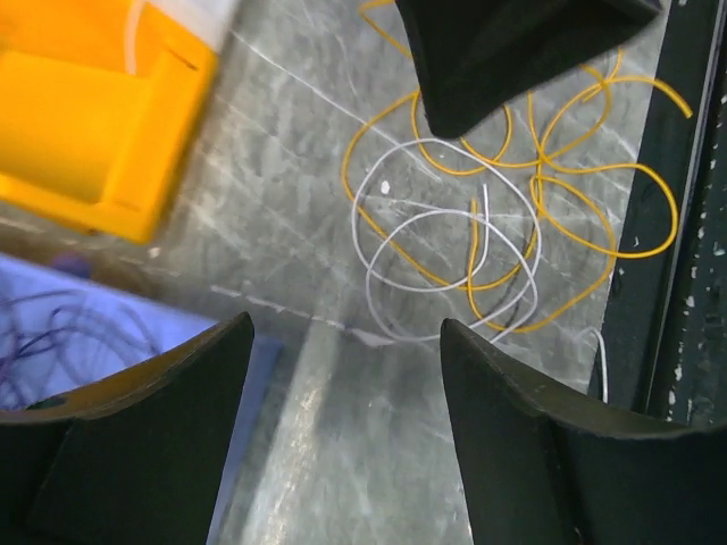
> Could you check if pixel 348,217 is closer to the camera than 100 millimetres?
nope
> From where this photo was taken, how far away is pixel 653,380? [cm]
23.1 centimetres.
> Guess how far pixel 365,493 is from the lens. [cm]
About 22.9 centimetres from the camera.
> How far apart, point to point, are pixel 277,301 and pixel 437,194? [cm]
About 11.1 centimetres.
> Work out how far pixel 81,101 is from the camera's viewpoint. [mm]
289 millimetres or so.
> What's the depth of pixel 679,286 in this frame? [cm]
23.7 centimetres, roughly.
